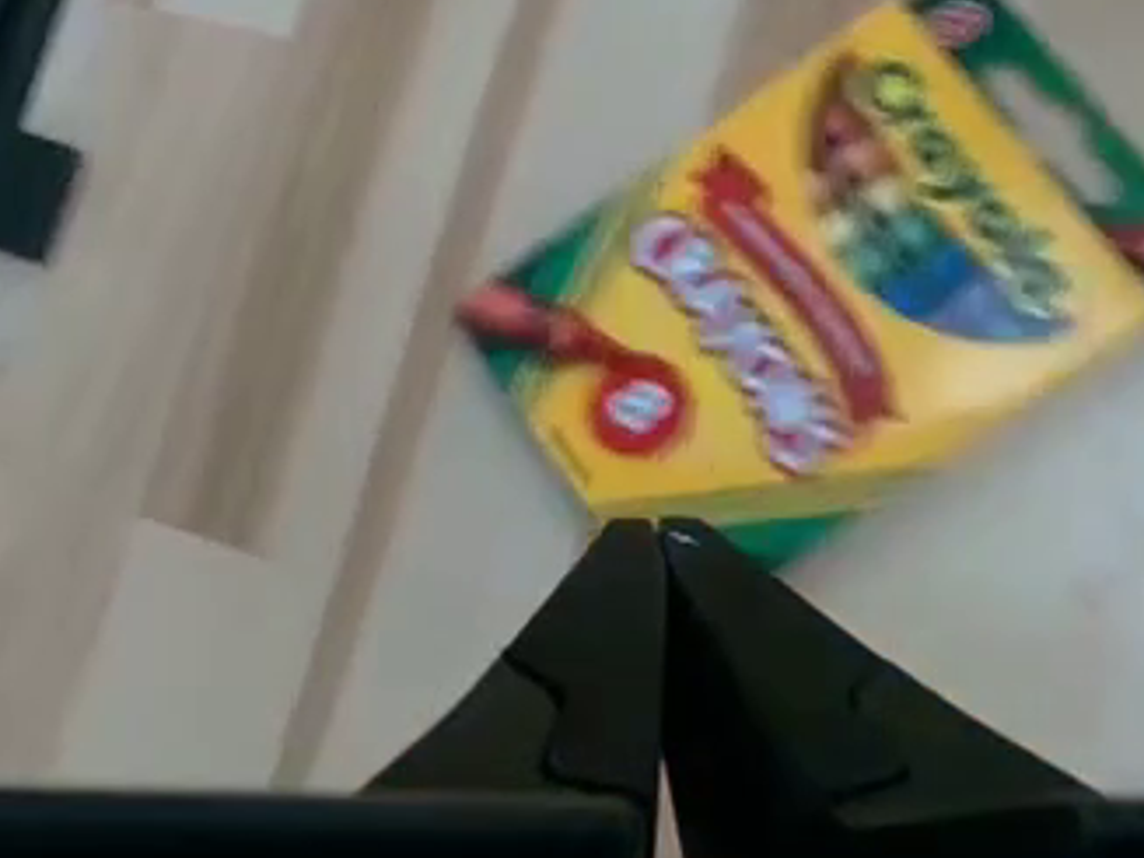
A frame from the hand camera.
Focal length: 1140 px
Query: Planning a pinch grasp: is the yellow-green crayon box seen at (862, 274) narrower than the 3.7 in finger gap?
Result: yep
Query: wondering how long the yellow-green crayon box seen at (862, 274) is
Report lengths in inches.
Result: 4.5
